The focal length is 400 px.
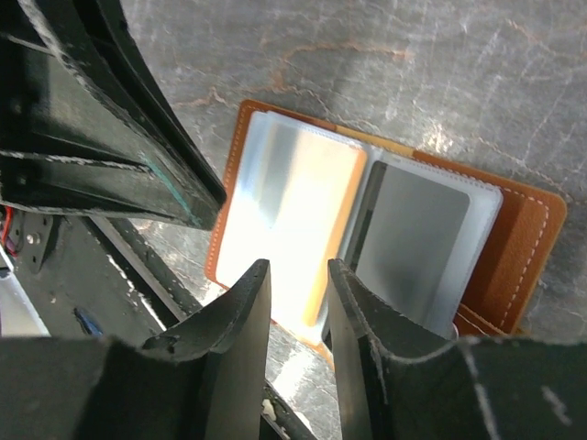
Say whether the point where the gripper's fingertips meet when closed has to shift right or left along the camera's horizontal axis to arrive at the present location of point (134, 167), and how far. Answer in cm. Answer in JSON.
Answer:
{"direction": "left", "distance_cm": 6.4}

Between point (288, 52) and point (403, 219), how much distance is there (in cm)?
10.7

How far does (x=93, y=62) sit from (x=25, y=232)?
0.291 meters

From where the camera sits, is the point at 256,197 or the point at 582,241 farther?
the point at 256,197

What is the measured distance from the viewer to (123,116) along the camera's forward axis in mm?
140

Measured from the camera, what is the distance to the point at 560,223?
0.126 meters

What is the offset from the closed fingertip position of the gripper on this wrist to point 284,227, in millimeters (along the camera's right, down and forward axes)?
(-6, -14, 40)

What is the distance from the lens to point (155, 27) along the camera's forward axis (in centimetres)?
25.6

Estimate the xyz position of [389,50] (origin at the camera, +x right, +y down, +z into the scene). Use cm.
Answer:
(4.1, -7.2, 16.7)

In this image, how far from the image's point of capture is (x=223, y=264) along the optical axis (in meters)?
0.216

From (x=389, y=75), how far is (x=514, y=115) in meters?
0.053

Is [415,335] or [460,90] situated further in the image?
[460,90]

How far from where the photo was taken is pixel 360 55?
174 mm

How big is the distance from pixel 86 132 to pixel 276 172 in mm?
81

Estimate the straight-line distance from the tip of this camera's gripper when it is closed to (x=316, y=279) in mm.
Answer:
33

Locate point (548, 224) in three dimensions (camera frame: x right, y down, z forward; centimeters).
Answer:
(8.4, 0.1, 12.7)

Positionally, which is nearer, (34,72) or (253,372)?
(253,372)

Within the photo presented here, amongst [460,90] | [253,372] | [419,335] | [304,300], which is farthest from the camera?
[304,300]

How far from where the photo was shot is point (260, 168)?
0.196 meters

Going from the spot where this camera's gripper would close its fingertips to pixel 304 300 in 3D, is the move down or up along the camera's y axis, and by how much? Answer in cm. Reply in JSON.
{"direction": "down", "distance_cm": 2.0}

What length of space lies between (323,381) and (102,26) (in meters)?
0.177

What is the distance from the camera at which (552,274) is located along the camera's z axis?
0.135 meters

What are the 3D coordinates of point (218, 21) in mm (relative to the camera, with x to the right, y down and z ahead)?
(-42, -112, 223)

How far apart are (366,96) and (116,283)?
0.738 ft

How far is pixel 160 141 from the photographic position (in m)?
0.151

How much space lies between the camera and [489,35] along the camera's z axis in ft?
0.473

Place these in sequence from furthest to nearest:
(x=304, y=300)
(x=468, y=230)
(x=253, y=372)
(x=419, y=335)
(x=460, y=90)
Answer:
(x=304, y=300)
(x=460, y=90)
(x=468, y=230)
(x=253, y=372)
(x=419, y=335)
